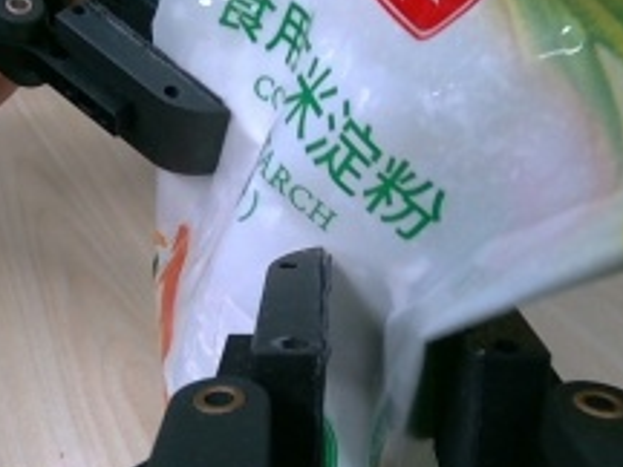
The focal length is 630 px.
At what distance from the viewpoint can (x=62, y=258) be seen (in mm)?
243

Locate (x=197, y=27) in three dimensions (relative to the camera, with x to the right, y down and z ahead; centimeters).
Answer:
(-2.4, -4.4, 13.5)

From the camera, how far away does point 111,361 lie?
20.8 centimetres

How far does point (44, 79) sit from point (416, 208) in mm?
99

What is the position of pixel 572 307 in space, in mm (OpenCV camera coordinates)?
(79, 22, 188)

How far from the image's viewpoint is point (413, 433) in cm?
8.4

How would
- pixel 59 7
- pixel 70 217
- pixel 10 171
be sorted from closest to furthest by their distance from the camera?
pixel 59 7, pixel 70 217, pixel 10 171

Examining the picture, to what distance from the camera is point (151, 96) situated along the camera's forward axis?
0.131 m

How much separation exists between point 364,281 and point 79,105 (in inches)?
3.38

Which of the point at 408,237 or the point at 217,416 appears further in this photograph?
the point at 408,237

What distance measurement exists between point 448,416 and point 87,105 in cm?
10.5

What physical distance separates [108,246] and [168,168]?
111 millimetres

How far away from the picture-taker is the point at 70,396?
202 mm

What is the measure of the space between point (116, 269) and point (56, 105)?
0.399 feet

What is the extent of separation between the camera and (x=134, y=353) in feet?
0.683

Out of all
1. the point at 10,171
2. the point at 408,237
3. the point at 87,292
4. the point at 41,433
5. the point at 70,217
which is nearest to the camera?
the point at 408,237

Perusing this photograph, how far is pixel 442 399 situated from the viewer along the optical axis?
80mm

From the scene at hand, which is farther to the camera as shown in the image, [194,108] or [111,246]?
[111,246]

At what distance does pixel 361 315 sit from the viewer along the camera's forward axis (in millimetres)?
91

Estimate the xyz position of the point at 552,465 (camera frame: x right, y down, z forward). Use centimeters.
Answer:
(2.5, 2.4, 6.4)

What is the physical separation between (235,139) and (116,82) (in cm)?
3.0

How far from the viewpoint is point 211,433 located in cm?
6.0

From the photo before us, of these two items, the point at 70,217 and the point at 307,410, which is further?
the point at 70,217
